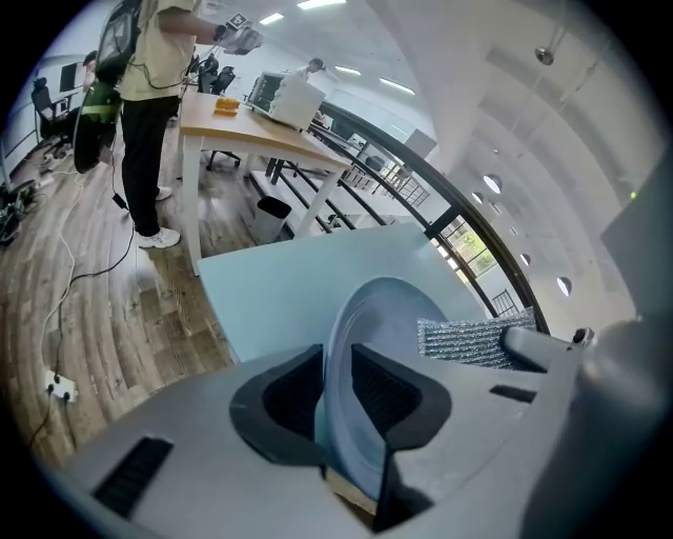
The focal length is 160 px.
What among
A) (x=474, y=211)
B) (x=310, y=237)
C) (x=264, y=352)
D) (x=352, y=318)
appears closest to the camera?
(x=264, y=352)

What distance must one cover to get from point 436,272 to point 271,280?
488 millimetres

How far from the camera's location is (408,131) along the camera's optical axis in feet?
12.329

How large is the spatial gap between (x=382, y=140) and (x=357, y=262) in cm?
91.4

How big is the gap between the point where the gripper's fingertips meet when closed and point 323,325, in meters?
0.044

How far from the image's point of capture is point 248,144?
0.406 m

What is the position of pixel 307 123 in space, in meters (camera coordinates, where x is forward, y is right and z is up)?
(0.763, -0.186, 0.867)

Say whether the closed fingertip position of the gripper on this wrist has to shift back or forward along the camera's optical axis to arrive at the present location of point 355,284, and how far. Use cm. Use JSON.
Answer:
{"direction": "forward", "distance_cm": 9.9}

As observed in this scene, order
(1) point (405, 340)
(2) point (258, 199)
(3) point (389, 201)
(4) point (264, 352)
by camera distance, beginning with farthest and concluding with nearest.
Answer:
1. (3) point (389, 201)
2. (2) point (258, 199)
3. (1) point (405, 340)
4. (4) point (264, 352)

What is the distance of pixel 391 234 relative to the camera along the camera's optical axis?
40.8 cm

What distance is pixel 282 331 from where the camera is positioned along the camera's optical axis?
0.406 feet

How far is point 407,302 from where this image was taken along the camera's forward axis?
0.678 ft

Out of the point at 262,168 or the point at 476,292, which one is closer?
the point at 476,292

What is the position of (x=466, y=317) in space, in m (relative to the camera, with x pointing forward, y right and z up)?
(0.393, 0.389, -0.156)

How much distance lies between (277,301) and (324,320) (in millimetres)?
49

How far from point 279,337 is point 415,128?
595.8 centimetres

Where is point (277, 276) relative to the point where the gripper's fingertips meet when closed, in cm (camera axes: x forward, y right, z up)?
(4.2, -6.9, 4.3)

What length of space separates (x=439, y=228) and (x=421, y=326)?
0.782 m

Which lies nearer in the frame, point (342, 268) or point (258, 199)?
point (342, 268)

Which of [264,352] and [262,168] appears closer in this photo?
[264,352]

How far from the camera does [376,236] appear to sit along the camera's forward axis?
13.44 inches

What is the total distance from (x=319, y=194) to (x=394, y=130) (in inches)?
205.48

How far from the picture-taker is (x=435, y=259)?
1.765ft

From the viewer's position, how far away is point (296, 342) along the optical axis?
0.124m

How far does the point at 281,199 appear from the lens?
1.411 metres

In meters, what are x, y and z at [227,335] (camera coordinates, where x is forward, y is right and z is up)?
(0.098, -0.081, -0.051)

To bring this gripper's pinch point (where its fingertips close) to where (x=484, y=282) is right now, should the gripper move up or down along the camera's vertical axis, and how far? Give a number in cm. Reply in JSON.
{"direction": "down", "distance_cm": 61.2}
